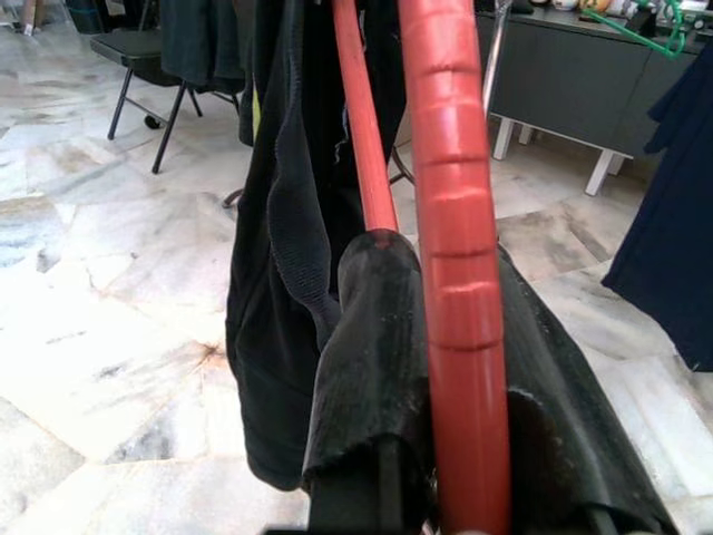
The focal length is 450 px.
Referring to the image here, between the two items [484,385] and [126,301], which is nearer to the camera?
[484,385]

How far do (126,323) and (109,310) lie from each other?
0.07 metres

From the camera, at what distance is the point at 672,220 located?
0.97 m

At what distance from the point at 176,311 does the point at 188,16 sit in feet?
2.19

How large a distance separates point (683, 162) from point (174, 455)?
115.6 centimetres

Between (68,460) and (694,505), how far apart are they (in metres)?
1.15

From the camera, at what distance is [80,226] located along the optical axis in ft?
4.49

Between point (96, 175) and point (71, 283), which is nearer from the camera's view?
point (71, 283)

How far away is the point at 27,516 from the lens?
0.74m

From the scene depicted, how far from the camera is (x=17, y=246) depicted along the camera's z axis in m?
1.28

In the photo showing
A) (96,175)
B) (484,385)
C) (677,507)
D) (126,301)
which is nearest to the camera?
(484,385)

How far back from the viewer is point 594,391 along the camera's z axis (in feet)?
0.20

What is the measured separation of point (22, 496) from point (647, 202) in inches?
54.25

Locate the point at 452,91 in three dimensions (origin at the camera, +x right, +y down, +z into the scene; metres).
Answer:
(0.013, -0.023, 0.060)

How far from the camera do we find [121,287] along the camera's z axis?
1.18 meters

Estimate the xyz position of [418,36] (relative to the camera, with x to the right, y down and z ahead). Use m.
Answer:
(0.008, -0.031, 0.063)

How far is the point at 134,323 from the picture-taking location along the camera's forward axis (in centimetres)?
108.0

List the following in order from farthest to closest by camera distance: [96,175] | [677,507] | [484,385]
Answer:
[96,175], [677,507], [484,385]

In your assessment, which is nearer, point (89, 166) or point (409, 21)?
point (409, 21)

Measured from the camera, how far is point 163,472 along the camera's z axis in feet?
2.65

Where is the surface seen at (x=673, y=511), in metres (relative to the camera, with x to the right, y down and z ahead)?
(0.569, 0.457, 0.807)

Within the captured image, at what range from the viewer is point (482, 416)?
56 mm
